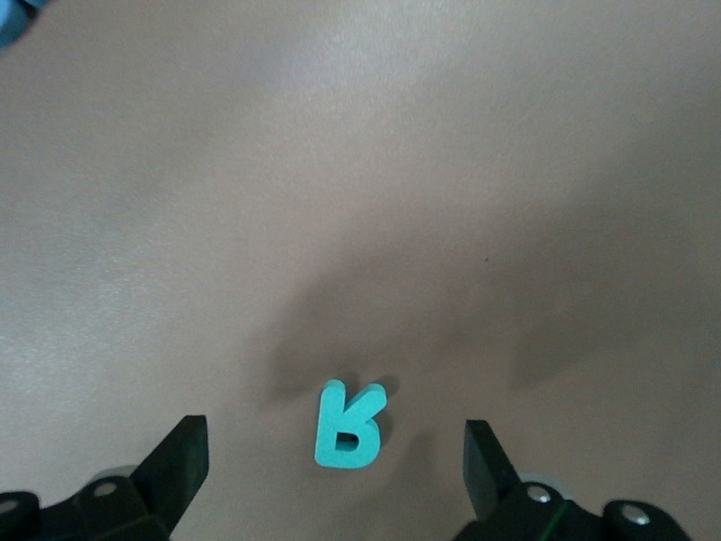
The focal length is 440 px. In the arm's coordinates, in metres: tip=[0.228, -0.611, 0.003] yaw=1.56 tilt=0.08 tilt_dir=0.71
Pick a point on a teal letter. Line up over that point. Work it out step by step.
Teal letter: at (348, 426)
Where the gripper would land: (336, 433)
Error right in the picture ~ 0.005 m
Error up in the picture ~ 0.003 m
Picture right, in the arm's axes = (cos(yaw), sin(yaw)) = (cos(1.56), sin(1.56)) = (0.011, 1.000)
Picture up, in the arm's axes = (-sin(yaw), cos(yaw)) = (-1.000, 0.011)
Move = error right * picture right + error up * picture up = 0.005 * (0.011, 1.000) + 0.003 * (-1.000, 0.011) = (-0.003, 0.005) m
Target = tip + move = (0.228, -0.611) + (-0.003, 0.005) = (0.225, -0.606) m
Distance to move = sqrt((-0.003)**2 + 0.005**2) = 0.006 m
Already lined up (within 0.02 m)? 0.006 < 0.02, so yes
